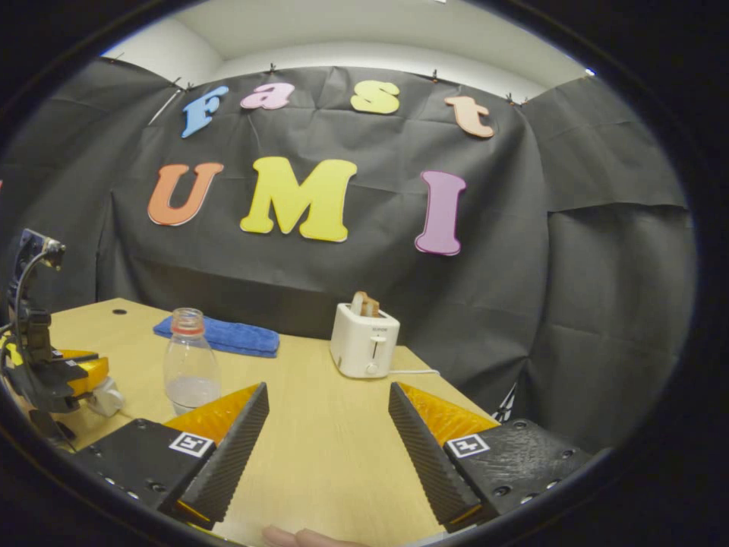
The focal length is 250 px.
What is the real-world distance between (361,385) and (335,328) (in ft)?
0.711

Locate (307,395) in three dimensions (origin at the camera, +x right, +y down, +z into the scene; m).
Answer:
(-0.103, 0.268, 0.412)

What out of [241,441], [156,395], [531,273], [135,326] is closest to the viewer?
[241,441]

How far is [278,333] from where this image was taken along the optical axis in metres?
0.756

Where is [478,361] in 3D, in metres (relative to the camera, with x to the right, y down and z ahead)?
(0.373, 0.311, 0.681)

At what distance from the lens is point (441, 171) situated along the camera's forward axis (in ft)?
2.344

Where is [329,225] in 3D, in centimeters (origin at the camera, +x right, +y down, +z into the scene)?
(-10.3, -16.8, 73.3)

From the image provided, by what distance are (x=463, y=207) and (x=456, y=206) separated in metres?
0.027

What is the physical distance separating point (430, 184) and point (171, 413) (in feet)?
2.807

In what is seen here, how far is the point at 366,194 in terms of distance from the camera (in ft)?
2.414

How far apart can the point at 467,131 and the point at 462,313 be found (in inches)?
29.20

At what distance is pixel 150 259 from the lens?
2.233 feet

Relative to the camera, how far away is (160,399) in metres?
0.207

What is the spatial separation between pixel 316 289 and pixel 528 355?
745mm

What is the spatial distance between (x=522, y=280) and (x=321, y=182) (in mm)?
742

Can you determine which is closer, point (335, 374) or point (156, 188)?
point (335, 374)

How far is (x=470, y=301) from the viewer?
0.706 metres

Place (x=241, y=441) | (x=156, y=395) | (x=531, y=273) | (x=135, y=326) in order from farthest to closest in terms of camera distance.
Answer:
(x=531, y=273) > (x=135, y=326) > (x=156, y=395) > (x=241, y=441)

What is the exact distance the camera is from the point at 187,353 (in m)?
0.187

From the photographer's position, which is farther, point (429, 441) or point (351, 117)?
point (351, 117)

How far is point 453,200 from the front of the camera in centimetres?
69.2

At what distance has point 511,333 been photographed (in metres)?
0.668

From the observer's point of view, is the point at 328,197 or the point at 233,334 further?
the point at 328,197
